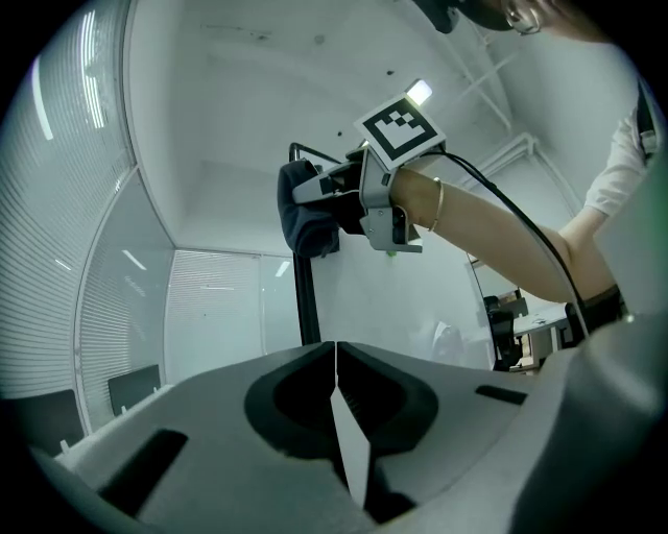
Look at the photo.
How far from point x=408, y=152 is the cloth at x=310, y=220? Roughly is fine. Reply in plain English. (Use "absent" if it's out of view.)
A straight line from the cloth at x=310, y=220 to point x=408, y=152 would be 121 millimeters long.
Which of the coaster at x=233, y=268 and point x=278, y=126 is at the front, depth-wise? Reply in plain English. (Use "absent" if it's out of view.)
absent
